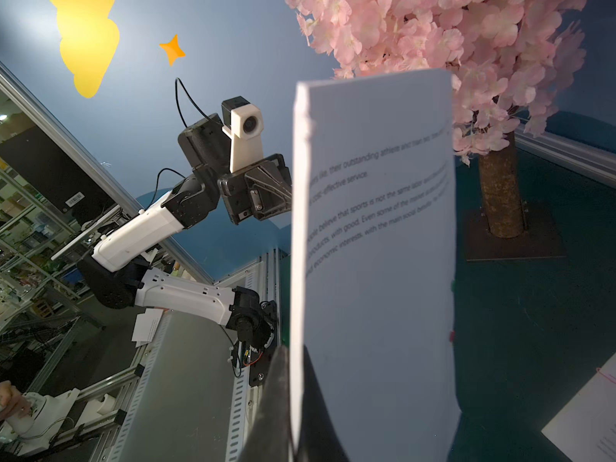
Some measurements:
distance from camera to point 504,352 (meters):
0.447
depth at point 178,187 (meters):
0.440
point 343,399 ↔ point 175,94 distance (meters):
0.731
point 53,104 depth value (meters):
0.601
